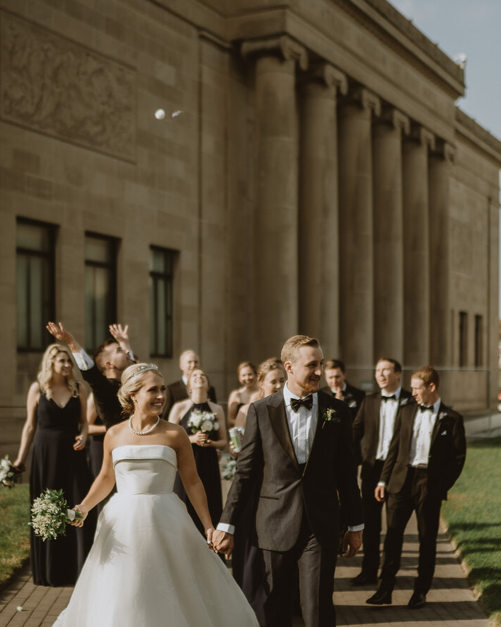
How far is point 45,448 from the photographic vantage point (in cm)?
886

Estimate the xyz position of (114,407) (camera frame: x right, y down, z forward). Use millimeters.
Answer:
(-1194, 829, 8204)

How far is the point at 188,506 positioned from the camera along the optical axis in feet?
28.1

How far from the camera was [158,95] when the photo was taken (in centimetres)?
2305

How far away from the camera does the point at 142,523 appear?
570cm

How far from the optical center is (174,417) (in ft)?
29.6

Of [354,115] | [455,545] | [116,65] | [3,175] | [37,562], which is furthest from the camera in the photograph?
[354,115]

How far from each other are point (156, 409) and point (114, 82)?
16.7m

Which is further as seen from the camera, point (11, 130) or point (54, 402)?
point (11, 130)

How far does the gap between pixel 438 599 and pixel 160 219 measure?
15.5m

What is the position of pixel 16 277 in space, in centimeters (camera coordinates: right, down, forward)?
(-471, -73, 1877)

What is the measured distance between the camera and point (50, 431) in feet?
29.3

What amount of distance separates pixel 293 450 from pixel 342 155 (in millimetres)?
27152

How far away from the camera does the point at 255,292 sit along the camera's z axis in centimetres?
2596

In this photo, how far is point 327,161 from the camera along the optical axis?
2894 centimetres

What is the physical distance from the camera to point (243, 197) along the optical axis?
26.4 meters

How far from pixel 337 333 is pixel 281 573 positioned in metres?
23.4

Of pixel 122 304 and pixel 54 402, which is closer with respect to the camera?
pixel 54 402

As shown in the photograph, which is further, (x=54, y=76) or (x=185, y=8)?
(x=185, y=8)

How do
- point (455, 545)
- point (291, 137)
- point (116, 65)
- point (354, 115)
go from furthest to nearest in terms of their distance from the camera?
point (354, 115), point (291, 137), point (116, 65), point (455, 545)

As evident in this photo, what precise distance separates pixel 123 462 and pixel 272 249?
20057 millimetres

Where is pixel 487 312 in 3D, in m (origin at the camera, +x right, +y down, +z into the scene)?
(12.39, -0.06, 49.64)

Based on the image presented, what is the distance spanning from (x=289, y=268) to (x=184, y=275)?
3281mm
